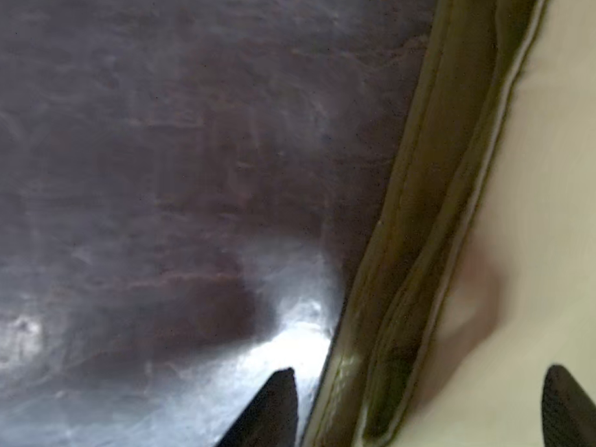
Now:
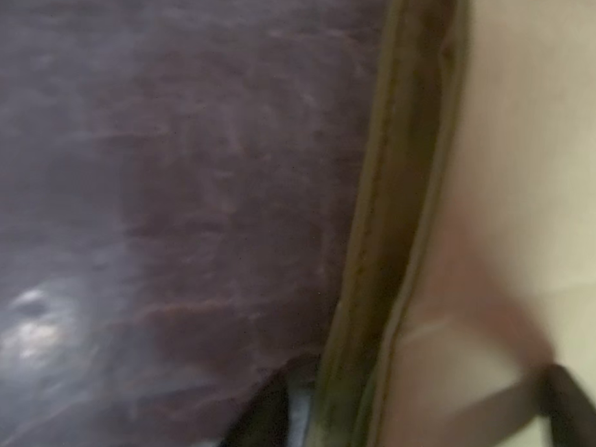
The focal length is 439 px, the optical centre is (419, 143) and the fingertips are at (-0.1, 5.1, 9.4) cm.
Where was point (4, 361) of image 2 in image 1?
[48, 307]
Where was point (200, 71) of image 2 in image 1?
[233, 77]
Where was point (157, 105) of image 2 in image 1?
[195, 103]
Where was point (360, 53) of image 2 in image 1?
[365, 71]
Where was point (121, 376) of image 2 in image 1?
[142, 332]
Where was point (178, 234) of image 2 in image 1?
[202, 213]
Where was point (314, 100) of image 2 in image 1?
[323, 108]
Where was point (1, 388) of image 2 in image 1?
[42, 331]
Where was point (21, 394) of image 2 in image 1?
[58, 339]
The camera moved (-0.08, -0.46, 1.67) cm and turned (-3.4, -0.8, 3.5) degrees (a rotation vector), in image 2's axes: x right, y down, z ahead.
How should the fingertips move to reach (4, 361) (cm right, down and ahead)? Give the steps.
Same point in image 1: (48, 307)
Lens distortion: small
Without the rotation = (48, 307) rotated by (3.4, 0.8, -3.5) degrees = (76, 298)
Shift in x = 76 - 4 = 72 px
Pixels from centre = 76 - 419 = -343 px
Depth = (focal length · move right - pixels from centre · move ahead) / shift = (439 · (-0.08) - (-343) · 1.67) / 72 = (-35.12 - (-572.81)) / 72 = 537.69 / 72 = 7.5 cm
Right of the camera ≈ -7.1 cm
Down from the camera ≈ 3.5 cm
From the fingertips = (right, down, depth) - fingertips = (-7.1, 3.5, 7.5) - (-0.1, 5.1, 9.4) = (-7.0, -1.6, -1.9) cm
If I closed now, would that point be between the fingertips? no
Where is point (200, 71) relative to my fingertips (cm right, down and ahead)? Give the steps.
Same point in image 1: (233, 77)
Lens distortion: small
Without the rotation = (233, 77) rotated by (3.4, 0.8, -3.5) degrees = (234, 62)
Shift in x = 234 - 200 = 34 px
Pixels from centre = 234 - 419 = -185 px
Depth = (focal length · move right - pixels from centre · move ahead) / shift = (439 · (-0.08) - (-185) · 1.67) / 34 = (-35.12 - (-308.95)) / 34 = 273.83 / 34 = 8.1 cm
Right of the camera = (x - centre x) · depth / focal length = (200 - 419) · 8.1 / 439 = -4.0 cm
Down from the camera = (y - centre y) · depth / focal length = (71 - 143) · 8.1 / 439 = -1.3 cm
From the fingertips = (right, down, depth) - fingertips = (-4.0, -1.3, 8.1) - (-0.1, 5.1, 9.4) = (-3.9, -6.4, -1.3) cm
If I closed now, would that point be between the fingertips? no
